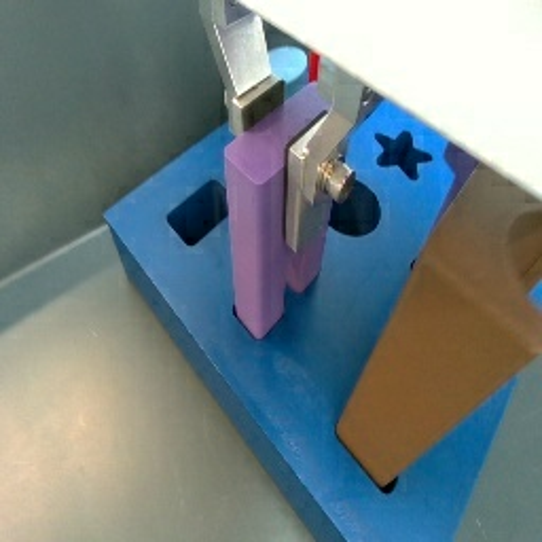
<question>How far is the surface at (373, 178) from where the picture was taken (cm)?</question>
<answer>23.8 centimeters</answer>
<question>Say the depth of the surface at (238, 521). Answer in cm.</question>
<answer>18.0 centimeters</answer>
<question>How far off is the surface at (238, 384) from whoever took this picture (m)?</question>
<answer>0.165 meters</answer>
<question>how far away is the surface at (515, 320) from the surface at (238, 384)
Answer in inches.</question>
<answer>4.8 inches</answer>
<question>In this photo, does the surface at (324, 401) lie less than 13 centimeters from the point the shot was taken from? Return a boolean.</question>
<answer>false</answer>
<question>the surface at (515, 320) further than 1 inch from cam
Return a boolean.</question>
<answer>true</answer>
